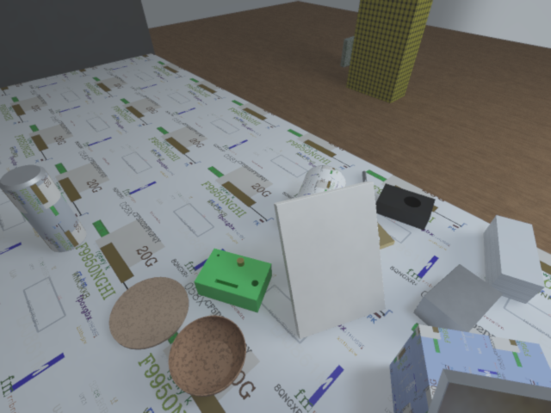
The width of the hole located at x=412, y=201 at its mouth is 2.8 centimetres.
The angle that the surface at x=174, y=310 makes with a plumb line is 90 deg.
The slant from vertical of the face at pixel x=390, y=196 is 90 deg.
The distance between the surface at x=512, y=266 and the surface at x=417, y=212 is 14.3 centimetres.
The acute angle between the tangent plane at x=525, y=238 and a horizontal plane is 0 deg.
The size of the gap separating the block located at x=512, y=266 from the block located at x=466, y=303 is 2.9 centimetres.
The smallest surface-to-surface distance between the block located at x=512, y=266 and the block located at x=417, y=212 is 8.6 centimetres.
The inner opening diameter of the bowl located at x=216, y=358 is 8.1 centimetres.
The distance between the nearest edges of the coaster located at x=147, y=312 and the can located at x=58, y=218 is 13.0 centimetres.
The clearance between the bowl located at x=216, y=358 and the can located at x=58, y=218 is 25.1 centimetres.
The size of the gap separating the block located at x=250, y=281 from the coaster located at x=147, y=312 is 1.3 centimetres.
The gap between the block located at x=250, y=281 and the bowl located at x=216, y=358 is 3.2 centimetres.
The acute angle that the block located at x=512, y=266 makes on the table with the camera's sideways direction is 65 deg.
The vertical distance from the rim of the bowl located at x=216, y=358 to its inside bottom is 2.9 centimetres.
